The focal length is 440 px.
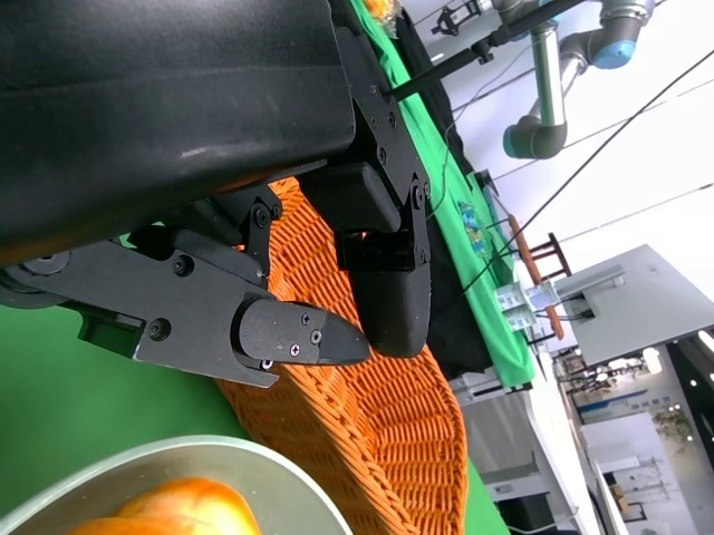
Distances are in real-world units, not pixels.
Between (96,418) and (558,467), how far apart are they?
1.12m

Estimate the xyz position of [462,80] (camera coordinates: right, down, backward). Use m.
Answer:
(0.398, -0.760, -1.766)

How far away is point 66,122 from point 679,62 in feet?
6.93

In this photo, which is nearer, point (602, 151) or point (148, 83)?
point (148, 83)

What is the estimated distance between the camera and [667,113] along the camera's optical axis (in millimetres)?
1682

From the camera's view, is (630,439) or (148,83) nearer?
(148,83)

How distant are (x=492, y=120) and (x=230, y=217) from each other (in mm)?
1884

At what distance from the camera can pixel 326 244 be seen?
0.39 m

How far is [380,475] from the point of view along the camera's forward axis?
0.804 feet

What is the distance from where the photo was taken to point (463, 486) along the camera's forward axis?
1.151 feet

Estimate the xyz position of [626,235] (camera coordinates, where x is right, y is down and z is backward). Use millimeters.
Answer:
(1145, -141, -1895)

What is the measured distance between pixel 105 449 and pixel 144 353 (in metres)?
0.16

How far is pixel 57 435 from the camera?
0.636ft

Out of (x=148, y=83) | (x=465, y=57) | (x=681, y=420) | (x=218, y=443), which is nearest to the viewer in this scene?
(x=148, y=83)

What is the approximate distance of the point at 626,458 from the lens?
5.76 meters

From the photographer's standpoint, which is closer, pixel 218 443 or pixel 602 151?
pixel 218 443

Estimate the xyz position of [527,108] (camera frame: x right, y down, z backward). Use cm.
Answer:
(66.3, -65.0, -177.1)

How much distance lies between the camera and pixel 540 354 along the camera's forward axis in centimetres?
133.0

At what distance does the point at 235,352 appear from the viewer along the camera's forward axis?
11.0cm

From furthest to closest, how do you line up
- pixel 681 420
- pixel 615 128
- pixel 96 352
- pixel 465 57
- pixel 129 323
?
pixel 681 420, pixel 615 128, pixel 465 57, pixel 96 352, pixel 129 323

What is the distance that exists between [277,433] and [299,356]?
0.553 ft

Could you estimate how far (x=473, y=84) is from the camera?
176.5 cm

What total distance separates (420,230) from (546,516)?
1.44m
